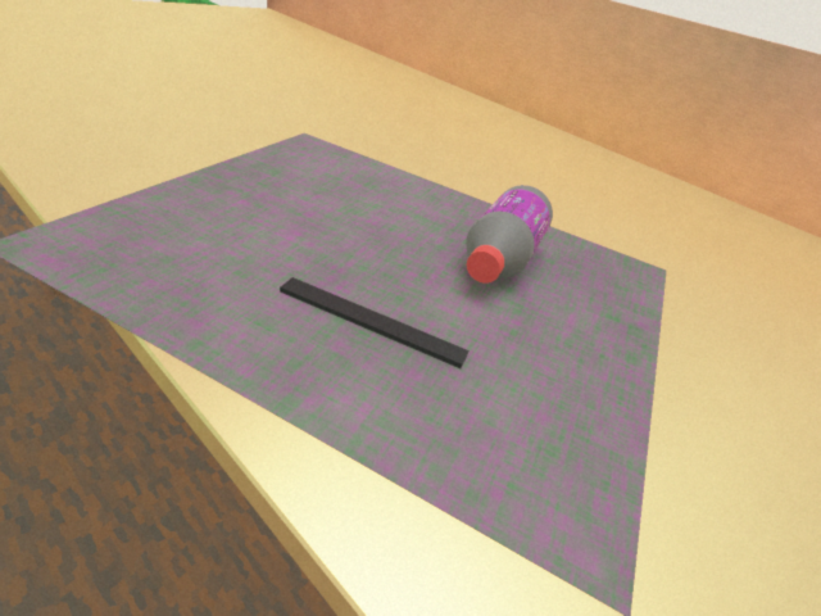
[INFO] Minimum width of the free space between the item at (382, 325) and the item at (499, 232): 8 cm
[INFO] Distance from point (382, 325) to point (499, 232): 14 cm
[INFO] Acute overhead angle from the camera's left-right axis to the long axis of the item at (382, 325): 23 degrees
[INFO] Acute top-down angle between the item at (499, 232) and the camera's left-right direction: 64 degrees
